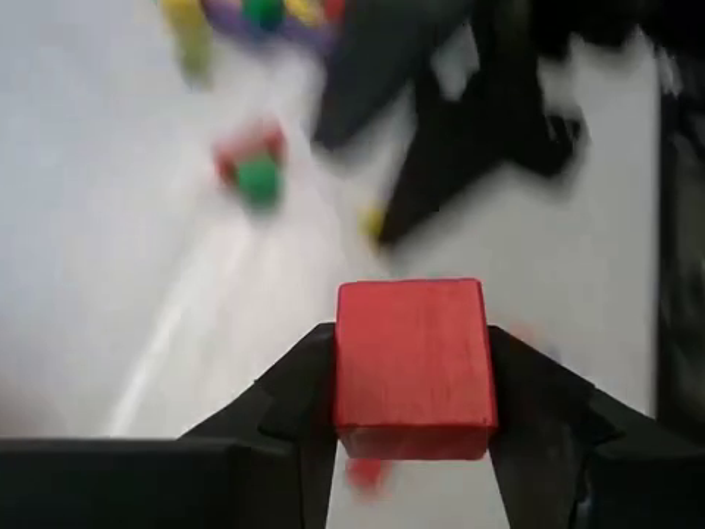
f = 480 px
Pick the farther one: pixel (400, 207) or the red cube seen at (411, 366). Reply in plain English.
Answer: Of pixel (400, 207) and the red cube seen at (411, 366), the camera is farther from pixel (400, 207).
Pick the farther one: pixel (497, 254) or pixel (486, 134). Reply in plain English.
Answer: Of pixel (497, 254) and pixel (486, 134), the camera is farther from pixel (497, 254).
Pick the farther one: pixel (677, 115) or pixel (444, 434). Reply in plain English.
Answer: Of pixel (677, 115) and pixel (444, 434), the camera is farther from pixel (677, 115).
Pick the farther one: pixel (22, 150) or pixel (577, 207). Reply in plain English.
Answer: Of pixel (22, 150) and pixel (577, 207), the camera is farther from pixel (577, 207).
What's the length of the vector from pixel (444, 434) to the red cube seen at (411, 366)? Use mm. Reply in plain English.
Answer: From pixel (444, 434) to the red cube seen at (411, 366) it is 13 mm.
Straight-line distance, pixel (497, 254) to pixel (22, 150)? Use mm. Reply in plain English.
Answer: The distance from pixel (497, 254) to pixel (22, 150) is 407 mm.
